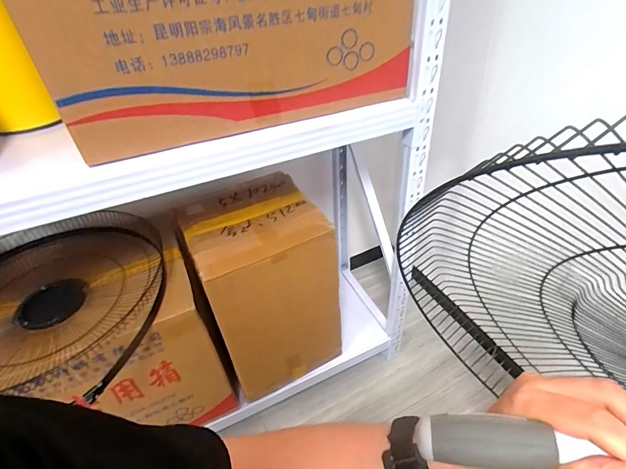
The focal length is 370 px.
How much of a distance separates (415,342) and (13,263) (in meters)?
1.270

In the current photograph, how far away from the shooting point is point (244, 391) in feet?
3.512

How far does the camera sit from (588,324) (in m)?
0.291

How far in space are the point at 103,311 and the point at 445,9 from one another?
2.985 feet

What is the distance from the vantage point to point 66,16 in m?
0.445

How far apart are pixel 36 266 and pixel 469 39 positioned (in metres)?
1.255

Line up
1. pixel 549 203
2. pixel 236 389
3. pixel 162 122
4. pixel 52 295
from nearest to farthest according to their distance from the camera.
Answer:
1. pixel 549 203
2. pixel 162 122
3. pixel 52 295
4. pixel 236 389

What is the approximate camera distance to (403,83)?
2.356ft

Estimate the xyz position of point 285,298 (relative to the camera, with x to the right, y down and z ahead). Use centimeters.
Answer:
(-6.7, 16.0, 93.2)

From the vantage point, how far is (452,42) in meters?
0.941

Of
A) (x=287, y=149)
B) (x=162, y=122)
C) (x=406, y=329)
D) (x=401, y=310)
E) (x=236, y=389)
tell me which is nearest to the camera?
(x=162, y=122)

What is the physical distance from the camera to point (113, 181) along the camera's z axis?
0.578 m

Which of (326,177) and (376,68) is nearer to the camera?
(376,68)

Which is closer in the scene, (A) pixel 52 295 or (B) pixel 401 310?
(A) pixel 52 295

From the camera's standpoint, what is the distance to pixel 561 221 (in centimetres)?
21.9

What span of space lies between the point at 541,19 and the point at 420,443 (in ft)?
3.425

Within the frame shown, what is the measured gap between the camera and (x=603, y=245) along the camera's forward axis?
0.704 ft

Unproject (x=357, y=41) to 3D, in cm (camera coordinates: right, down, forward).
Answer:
(7.7, -33.2, 63.4)

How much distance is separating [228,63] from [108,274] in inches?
24.37

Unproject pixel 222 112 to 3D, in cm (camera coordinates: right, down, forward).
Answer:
(-15.0, -20.3, 62.3)

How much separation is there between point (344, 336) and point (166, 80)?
93.7 centimetres

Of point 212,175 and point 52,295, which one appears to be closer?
point 212,175

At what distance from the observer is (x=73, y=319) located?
827 mm
